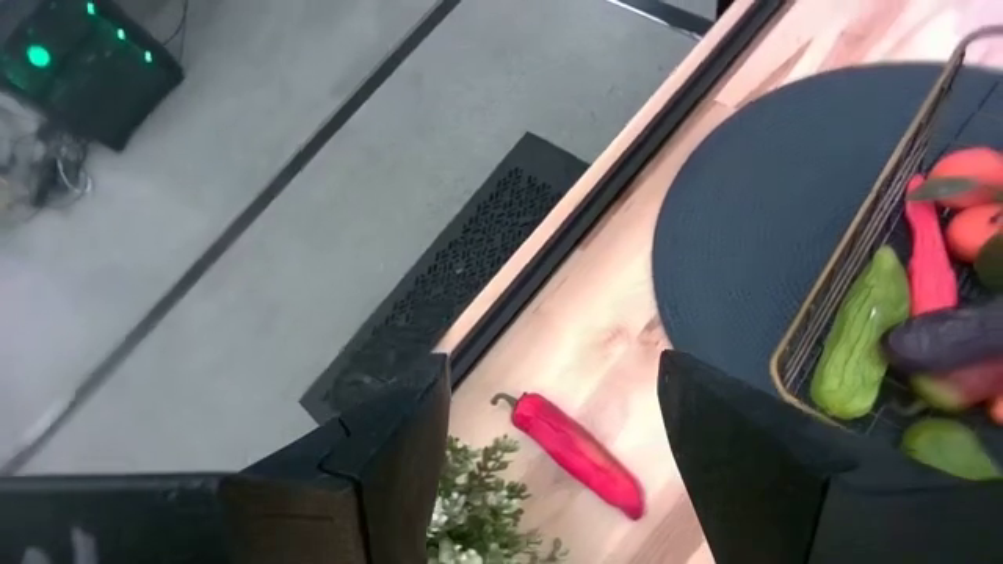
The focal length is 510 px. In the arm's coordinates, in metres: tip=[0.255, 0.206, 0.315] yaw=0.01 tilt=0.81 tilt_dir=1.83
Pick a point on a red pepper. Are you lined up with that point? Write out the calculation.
Red pepper: pixel (569, 444)
Going straight down, the gripper lands at: (625, 479)
Error right in the picture ≈ -0.039 m
Error up in the picture ≈ 0.026 m
Picture right, in the arm's axes = (cos(yaw), sin(yaw)) = (cos(0.01), sin(0.01)) = (1.000, 0.010)
Picture up, in the arm's axes = (-sin(yaw), cos(yaw)) = (-0.010, 1.000)
Move = error right × picture right + error up × picture up = -0.039 × (1.000, 0.010) + 0.026 × (-0.010, 1.000) = (-0.039, 0.026) m
Target = tip + move = (0.255, 0.206) + (-0.039, 0.026) = (0.216, 0.232) m
Distance to move = √((-0.039)² + 0.026²) = 0.047 m
Lined up (within 0.02 m)? 0.047 ≥ 0.02, so no
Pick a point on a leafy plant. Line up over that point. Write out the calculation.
Leafy plant: pixel (475, 535)
Going straight down, the gripper lands at: (625, 479)
Error right in the picture ≈ -0.078 m
Error up in the picture ≈ -0.035 m
Picture right, in the arm's axes = (cos(yaw), sin(yaw)) = (cos(0.01), sin(0.01)) = (1.000, 0.010)
Picture up, in the arm's axes = (-sin(yaw), cos(yaw)) = (-0.010, 1.000)
Move = error right × picture right + error up × picture up = -0.078 × (1.000, 0.010) + (-0.035) × (-0.010, 1.000) = (-0.078, -0.036) m
Target = tip + move = (0.255, 0.206) + (-0.078, -0.036) = (0.177, 0.170) m
Distance to move = √((-0.078)² + (-0.036)²) = 0.086 m
Lined up to begin with (within 0.02 m)? 0.086 ≥ 0.02, so no
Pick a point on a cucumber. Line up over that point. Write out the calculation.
Cucumber: pixel (851, 367)
Going straight down, the gripper lands at: (625, 479)
Error right in the picture ≈ 0.161 m
Error up in the picture ≈ 0.066 m
Picture right, in the arm's axes = (cos(yaw), sin(yaw)) = (cos(0.01), sin(0.01)) = (1.000, 0.010)
Picture up, in the arm's axes = (-sin(yaw), cos(yaw)) = (-0.010, 1.000)
Move = error right × picture right + error up × picture up = 0.161 × (1.000, 0.010) + 0.066 × (-0.010, 1.000) = (0.160, 0.068) m
Target = tip + move = (0.255, 0.206) + (0.160, 0.068) = (0.415, 0.274) m
Distance to move = √(0.160² + 0.068²) = 0.174 m
Lined up to begin with (within 0.02 m)? 0.174 ≥ 0.02, so no
